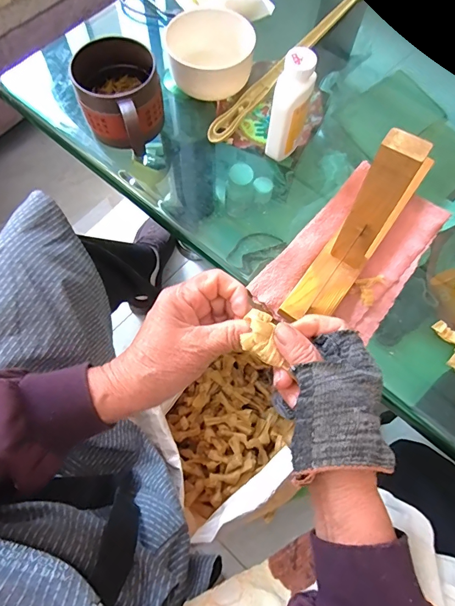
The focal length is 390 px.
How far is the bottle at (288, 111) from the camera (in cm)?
42.4
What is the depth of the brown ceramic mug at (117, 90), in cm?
45.4
